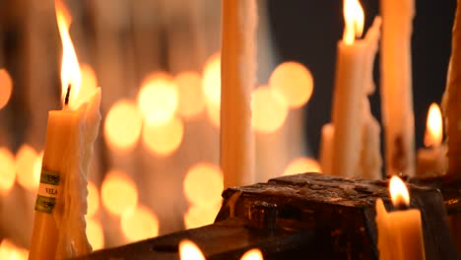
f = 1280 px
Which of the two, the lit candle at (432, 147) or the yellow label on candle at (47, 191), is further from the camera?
the lit candle
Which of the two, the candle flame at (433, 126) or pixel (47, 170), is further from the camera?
the candle flame at (433, 126)
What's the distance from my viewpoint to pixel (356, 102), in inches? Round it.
approx. 36 in
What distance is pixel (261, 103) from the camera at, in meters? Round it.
approx. 1.27 m
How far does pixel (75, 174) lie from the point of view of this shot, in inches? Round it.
approx. 30 in
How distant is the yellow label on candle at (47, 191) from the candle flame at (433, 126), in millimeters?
approx. 314 mm
